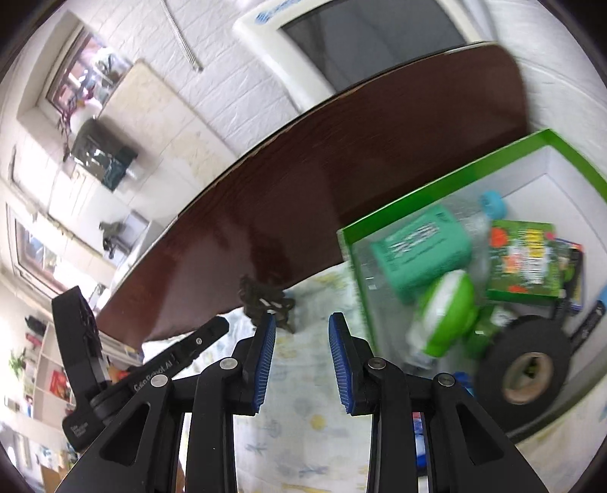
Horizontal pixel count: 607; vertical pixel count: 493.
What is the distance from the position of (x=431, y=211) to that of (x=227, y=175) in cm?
16.4

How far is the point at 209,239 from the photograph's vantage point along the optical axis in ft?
0.688

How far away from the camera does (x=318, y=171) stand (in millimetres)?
168

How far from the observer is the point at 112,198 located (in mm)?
650

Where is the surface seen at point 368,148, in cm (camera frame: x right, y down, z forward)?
(4.9, -8.2, 15.4)

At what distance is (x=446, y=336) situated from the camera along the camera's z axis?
0.122 m

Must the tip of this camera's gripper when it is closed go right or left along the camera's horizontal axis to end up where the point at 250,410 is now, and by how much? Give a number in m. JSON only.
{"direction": "left", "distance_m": 0.018}

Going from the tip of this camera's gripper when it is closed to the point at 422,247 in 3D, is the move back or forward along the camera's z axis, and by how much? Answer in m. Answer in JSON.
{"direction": "forward", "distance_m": 0.030}

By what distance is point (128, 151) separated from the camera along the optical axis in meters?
0.517

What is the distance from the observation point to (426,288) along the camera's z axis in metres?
0.162

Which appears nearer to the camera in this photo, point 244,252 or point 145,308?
point 244,252

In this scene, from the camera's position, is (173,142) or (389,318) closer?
(389,318)

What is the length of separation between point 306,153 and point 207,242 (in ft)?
0.413

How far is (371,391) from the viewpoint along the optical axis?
2.66 inches

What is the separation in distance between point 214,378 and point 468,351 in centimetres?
15.8

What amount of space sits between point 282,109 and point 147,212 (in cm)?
61.3

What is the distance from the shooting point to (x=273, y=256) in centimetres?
23.3

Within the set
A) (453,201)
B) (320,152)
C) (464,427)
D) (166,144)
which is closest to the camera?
(464,427)

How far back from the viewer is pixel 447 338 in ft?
0.398

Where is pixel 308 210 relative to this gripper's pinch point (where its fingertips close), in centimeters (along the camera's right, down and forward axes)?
(0.4, -7.8, 6.4)

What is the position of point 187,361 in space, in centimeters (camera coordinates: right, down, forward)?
(-7.5, 6.7, 12.9)

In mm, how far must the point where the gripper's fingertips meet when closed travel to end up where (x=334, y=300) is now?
123

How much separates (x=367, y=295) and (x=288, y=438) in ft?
0.545

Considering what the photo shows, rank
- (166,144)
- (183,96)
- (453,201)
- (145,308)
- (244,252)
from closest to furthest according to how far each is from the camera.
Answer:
(453,201) < (244,252) < (145,308) < (183,96) < (166,144)

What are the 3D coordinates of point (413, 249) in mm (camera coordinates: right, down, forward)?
(84, -8, 162)

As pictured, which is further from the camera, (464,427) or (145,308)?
(145,308)

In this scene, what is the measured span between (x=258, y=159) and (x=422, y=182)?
13.8 cm
